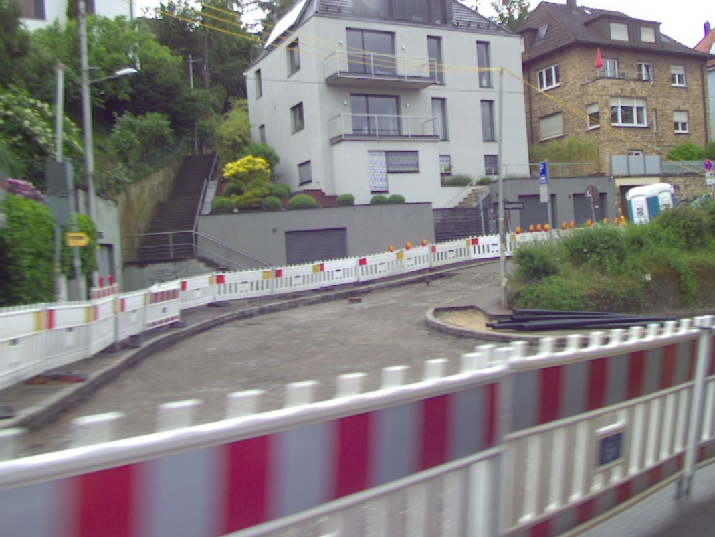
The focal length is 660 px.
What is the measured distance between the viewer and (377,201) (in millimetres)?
28600

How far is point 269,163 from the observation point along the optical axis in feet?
114

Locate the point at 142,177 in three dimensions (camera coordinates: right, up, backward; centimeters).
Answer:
(-974, 396, -2963)

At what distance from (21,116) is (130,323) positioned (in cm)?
1093

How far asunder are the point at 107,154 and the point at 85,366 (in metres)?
21.5

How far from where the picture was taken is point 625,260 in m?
19.4

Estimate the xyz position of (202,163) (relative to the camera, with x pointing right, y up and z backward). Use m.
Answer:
(-9.01, 5.84, -38.01)

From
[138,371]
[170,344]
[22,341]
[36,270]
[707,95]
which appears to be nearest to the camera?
[22,341]

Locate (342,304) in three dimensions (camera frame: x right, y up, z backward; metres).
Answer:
(-0.53, -1.18, -22.42)

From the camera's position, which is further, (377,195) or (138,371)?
(377,195)

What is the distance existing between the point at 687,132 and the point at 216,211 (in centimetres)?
3332

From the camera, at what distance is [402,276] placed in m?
26.9

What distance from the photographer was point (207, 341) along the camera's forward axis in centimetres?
1631

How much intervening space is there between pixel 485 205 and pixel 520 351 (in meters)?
18.1

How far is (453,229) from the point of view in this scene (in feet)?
99.9

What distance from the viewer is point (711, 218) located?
21666mm

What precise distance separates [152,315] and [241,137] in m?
19.5

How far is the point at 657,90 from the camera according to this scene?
142 feet

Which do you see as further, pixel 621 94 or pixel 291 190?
pixel 621 94

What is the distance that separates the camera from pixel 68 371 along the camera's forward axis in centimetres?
967

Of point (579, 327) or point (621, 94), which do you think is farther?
point (621, 94)

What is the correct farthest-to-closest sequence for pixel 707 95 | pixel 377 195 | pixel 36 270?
pixel 707 95 → pixel 377 195 → pixel 36 270

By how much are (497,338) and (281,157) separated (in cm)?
2363
